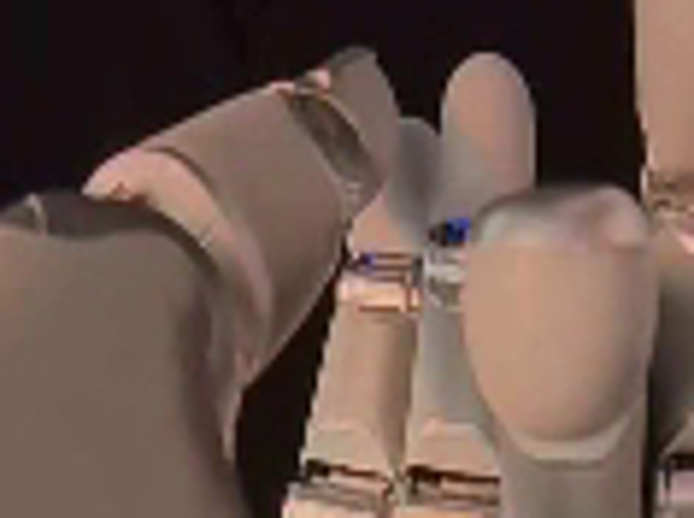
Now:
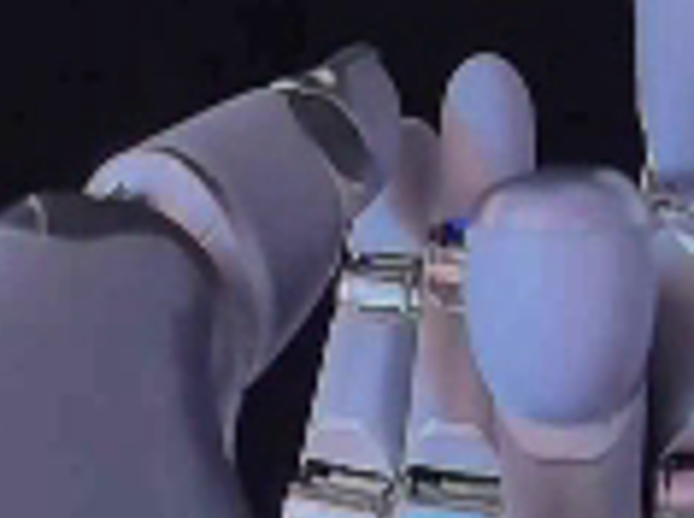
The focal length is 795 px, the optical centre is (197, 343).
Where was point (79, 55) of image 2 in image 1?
out of view
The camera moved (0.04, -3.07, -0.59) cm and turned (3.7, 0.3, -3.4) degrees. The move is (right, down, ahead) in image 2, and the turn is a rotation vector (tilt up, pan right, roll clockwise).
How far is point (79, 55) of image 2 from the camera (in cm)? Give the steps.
Match in image 1: out of view, so can't triangulate
Depth by eye ≈ 66.4 cm
